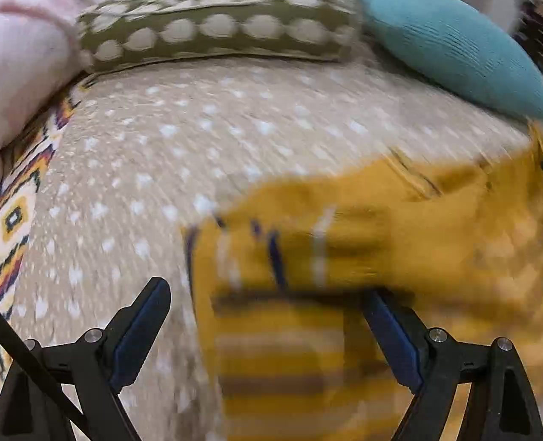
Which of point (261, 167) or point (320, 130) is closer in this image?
point (261, 167)

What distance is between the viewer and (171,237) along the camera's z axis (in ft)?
0.589

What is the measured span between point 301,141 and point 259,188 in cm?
8.7

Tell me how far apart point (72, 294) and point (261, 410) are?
0.508 ft

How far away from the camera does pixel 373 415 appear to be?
104 mm

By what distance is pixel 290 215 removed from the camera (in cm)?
16.3

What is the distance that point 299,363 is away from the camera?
0.115 m

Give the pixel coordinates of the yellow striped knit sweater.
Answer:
(374,263)

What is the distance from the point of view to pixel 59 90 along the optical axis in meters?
0.282

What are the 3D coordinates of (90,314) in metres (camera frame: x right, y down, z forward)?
(-0.126, 0.068, 0.144)

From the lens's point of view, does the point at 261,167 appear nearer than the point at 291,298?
No

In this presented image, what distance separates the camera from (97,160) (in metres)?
0.213

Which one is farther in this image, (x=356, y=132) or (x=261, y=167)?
(x=356, y=132)

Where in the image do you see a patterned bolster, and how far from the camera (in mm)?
(221, 29), 247 mm

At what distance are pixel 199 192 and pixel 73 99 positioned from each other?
0.299 m

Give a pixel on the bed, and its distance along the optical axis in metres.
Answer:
(225, 127), 0.236 metres

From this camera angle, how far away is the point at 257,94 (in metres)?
0.264

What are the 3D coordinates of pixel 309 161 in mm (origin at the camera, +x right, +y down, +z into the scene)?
(33, -51, 222)

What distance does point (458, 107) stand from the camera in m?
0.269

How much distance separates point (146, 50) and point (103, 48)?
66 mm
